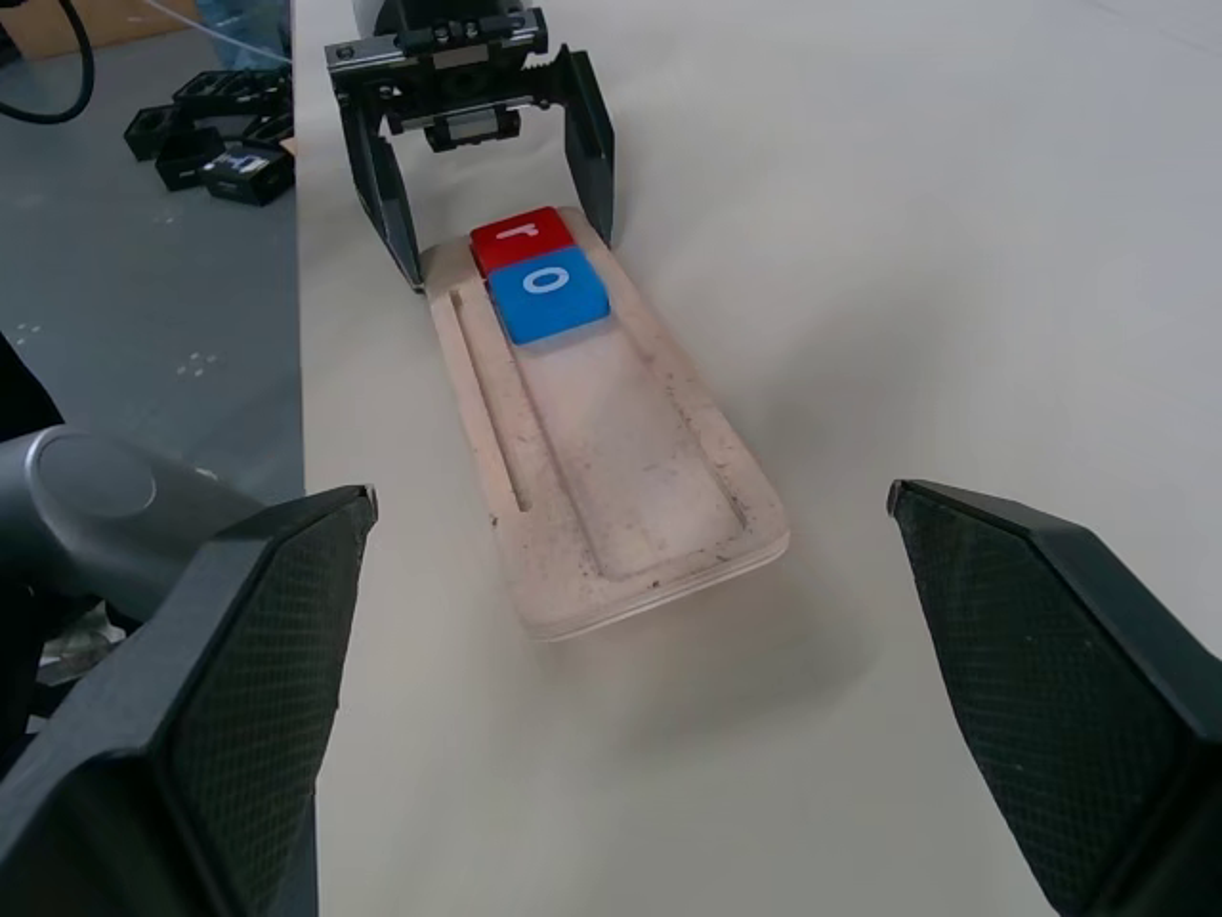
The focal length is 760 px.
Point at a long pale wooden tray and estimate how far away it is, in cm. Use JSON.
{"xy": [631, 501], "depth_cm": 18.2}
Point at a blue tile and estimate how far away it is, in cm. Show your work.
Position in the image: (548, 295)
Edge pixels: (499, 311), (598, 277)
Size in the image = sqrt((598 - 499)^2 + (311 - 277)^2) = 105 px
Real size: about 3.3 cm
Depth = focal length * real size / size in the image = 760 * 3.3 / 105 = 23.9 cm
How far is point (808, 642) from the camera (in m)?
0.162
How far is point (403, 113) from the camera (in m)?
0.274
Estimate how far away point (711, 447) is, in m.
0.189
